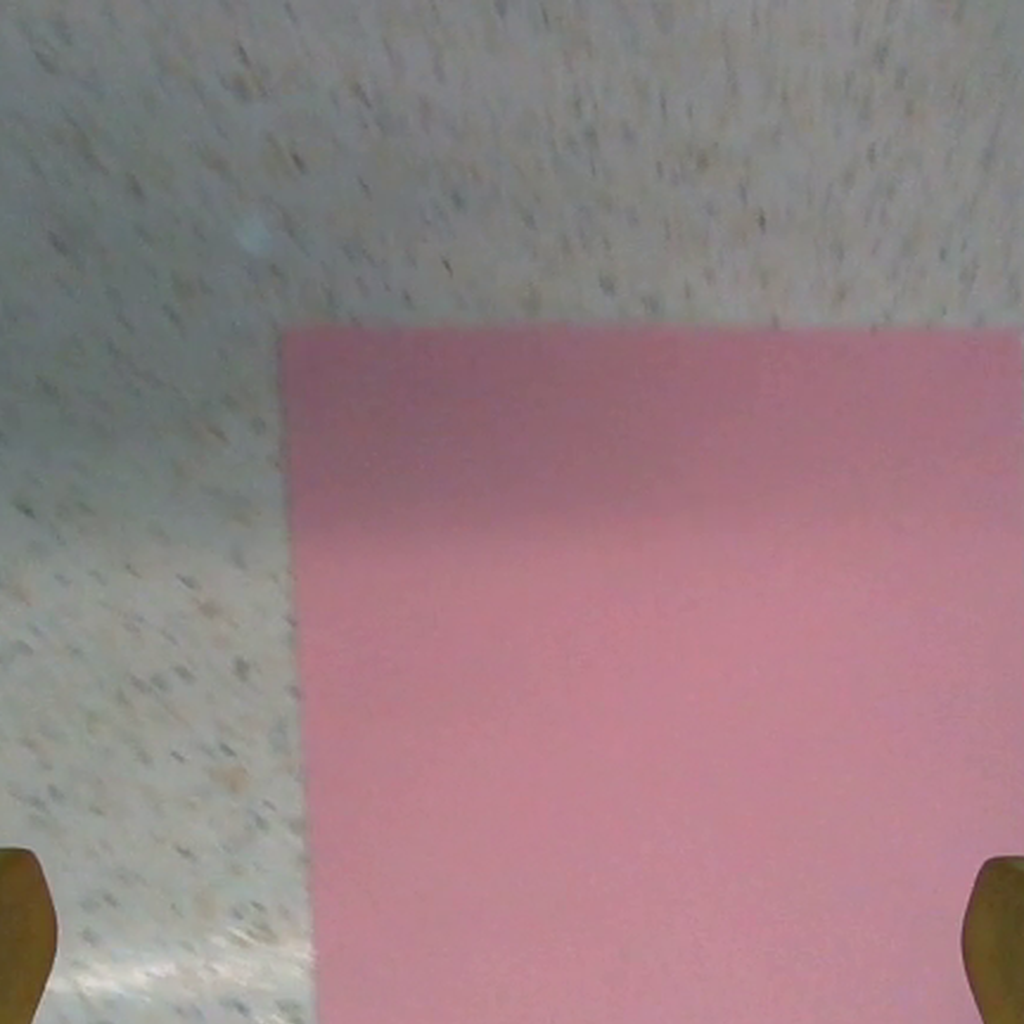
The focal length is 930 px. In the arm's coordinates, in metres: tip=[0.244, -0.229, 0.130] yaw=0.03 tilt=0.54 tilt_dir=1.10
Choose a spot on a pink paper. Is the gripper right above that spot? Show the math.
Pink paper: at (662, 603)
Where the gripper would land: (359, 718)
Error right in the image ≈ 0.073 m
Error up in the image ≈ 0.025 m
Image right, in the arm's axes = (cos(yaw), sin(yaw)) = (cos(0.03), sin(0.03)) = (1.000, 0.030)
Image up, in the arm's axes = (-sin(yaw), cos(yaw)) = (-0.030, 1.000)
Move = error right * image right + error up * image up = 0.073 * (1.000, 0.030) + 0.025 * (-0.030, 1.000) = (0.072, 0.027) m
Goal = tip + move = (0.244, -0.229) + (0.072, 0.027) = (0.316, -0.202) m
Distance to move = sqrt(0.072^2 + 0.027^2) = 0.077 m
Lined up (within 0.02 m)? 0.077 >= 0.02, so no
